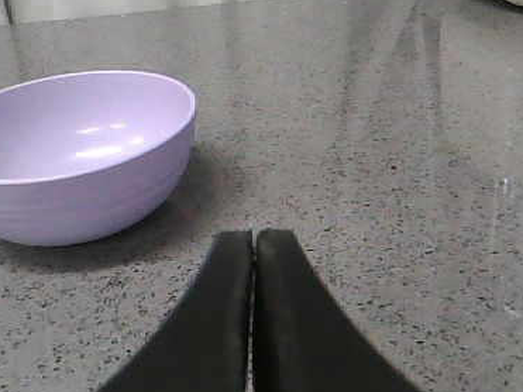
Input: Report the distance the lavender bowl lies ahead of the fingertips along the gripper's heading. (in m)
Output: 0.266 m
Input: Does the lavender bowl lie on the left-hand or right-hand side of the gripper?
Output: left
